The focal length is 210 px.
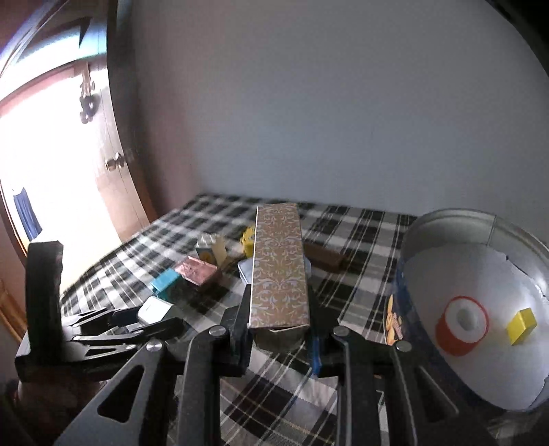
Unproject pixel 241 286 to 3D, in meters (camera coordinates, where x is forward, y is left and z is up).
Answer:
(0.263, 0.045, -0.064)

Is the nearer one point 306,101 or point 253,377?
point 253,377

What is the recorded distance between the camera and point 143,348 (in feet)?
0.199

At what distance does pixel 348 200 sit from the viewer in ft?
1.298

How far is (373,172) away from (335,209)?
0.105 metres

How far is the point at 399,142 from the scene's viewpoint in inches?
11.06

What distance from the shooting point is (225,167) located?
53.0 cm

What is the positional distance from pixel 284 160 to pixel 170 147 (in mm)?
450

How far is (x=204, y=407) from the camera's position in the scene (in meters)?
0.041

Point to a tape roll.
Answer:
(461, 324)

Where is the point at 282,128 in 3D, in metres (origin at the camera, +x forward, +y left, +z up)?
(0.387, -0.013, 0.218)

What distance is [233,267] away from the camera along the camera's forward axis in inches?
11.75

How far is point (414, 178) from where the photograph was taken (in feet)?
0.975

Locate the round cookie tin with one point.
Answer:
[480, 220]

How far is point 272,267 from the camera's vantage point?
9.7cm

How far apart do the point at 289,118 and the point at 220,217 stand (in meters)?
0.258

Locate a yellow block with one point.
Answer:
(521, 325)

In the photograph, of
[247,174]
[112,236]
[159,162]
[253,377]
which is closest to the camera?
[253,377]

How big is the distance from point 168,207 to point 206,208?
1.362 feet

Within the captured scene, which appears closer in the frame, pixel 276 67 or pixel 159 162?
pixel 276 67
